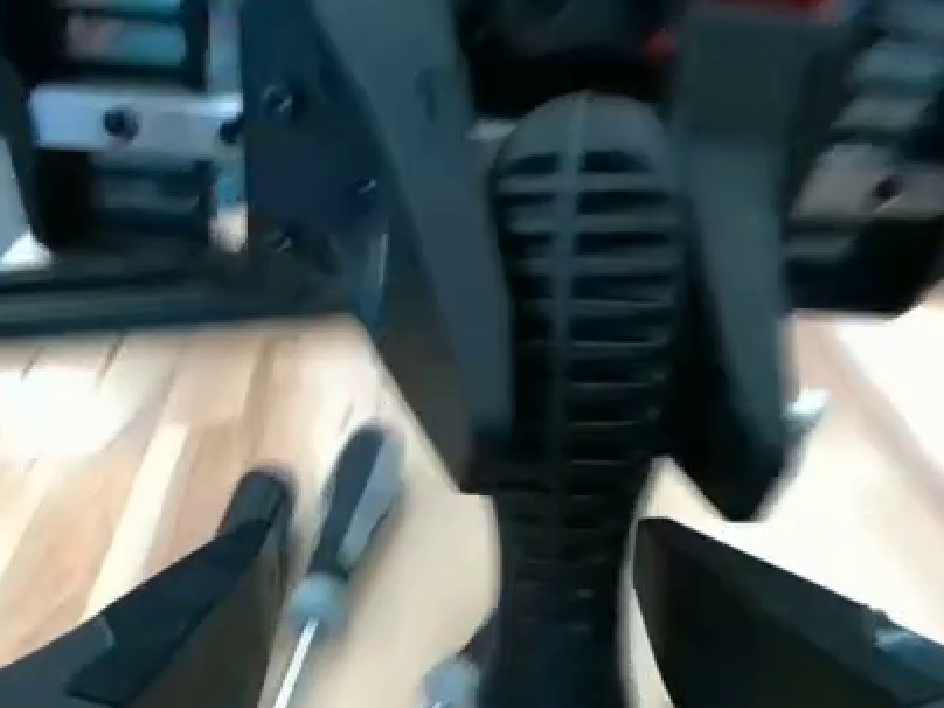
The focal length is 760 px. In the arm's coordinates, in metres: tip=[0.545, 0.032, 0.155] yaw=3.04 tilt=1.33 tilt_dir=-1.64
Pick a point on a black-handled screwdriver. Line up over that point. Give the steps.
Black-handled screwdriver: at (575, 342)
Spot straight below the gripper: (461, 541)
Error right in the image ≈ 0.014 m
Error up in the image ≈ -0.008 m (measured in the arm's xy plane; from this camera angle, the point appears above the landing spot)
Image right, in the arm's axes = (cos(yaw), sin(yaw)) = (cos(3.04), sin(3.04)) = (-0.995, 0.101)
Image up, in the arm's axes = (-sin(yaw), cos(yaw)) = (-0.101, -0.995)
Move = error right × image right + error up × image up = 0.014 × (-0.995, 0.101) + (-0.008) × (-0.101, -0.995) = (-0.013, 0.009) m
Goal = tip + move = (0.545, 0.032) + (-0.013, 0.009) = (0.532, 0.041) m
Distance to move = √((-0.013)² + 0.009²) = 0.016 m
Lined up before moving (within 0.02 m)? 0.016 < 0.02, so yes
